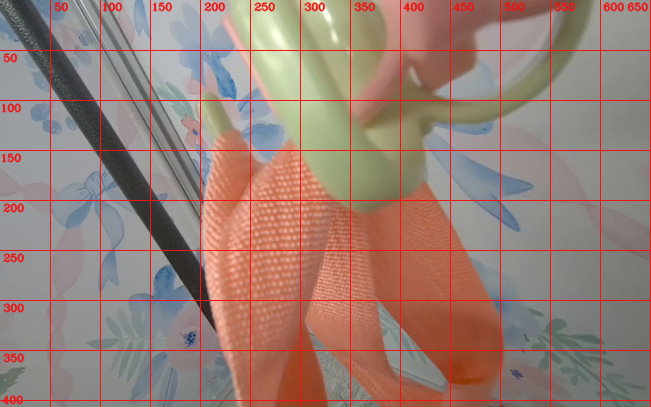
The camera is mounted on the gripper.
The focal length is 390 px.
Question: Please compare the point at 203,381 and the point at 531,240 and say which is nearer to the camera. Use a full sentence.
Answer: Comparing how far the point at 203,381 and the point at 531,240 are from the camera, the nearer is the point at 531,240.

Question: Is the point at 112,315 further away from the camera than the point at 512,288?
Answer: Yes.

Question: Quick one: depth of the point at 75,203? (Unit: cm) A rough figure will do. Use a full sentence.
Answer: The point at 75,203 lies at roughly 52 cm from the camera.

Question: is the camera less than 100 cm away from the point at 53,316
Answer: Yes.

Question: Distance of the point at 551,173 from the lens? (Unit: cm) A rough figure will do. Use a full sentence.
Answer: The camera sees the point at 551,173 at a depth of 34 cm.

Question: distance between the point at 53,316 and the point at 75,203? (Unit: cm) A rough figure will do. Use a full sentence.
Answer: Measured in 3D, the distance from the point at 53,316 to the point at 75,203 is 15 cm.

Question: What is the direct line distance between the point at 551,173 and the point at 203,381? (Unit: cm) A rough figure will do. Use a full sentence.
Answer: The point at 551,173 and the point at 203,381 sit about 63 cm from each other.

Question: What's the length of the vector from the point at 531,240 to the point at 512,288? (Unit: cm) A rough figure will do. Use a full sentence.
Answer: Between the point at 531,240 and the point at 512,288, the distance is 6 cm.

